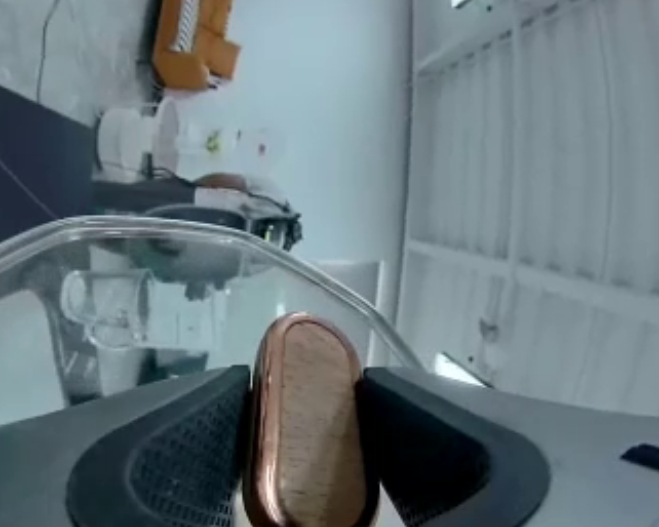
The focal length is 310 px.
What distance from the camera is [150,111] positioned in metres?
1.851

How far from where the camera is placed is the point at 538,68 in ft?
5.765

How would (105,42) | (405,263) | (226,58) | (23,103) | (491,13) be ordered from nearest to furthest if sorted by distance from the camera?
(23,103) → (105,42) → (491,13) → (226,58) → (405,263)

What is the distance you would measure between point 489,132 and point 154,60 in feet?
9.153

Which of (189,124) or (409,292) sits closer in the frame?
(189,124)

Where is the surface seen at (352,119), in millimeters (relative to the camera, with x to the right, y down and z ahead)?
(252, -1482, 3021)

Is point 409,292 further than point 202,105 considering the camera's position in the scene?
Yes

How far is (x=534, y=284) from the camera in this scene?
1806 mm

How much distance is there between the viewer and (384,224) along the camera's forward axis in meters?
3.402

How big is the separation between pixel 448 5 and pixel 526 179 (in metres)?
2.153

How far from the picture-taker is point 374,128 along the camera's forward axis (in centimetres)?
310.7

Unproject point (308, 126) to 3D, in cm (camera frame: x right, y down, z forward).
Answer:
(-19.3, -137.0, 291.5)

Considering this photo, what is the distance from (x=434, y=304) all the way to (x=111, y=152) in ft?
10.048

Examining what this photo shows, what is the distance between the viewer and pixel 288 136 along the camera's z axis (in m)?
2.886

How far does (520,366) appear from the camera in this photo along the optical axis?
209.6 cm

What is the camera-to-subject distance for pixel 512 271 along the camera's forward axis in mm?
1992

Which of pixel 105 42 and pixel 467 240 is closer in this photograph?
pixel 105 42

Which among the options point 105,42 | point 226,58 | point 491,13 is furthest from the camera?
point 226,58

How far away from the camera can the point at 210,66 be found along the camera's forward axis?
238.8cm

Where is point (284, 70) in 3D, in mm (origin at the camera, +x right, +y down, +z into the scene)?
(-430, -1905, 2706)

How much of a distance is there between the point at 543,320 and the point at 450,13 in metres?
3.026

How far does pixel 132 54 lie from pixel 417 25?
9.628 feet

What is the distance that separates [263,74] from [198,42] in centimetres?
71.2
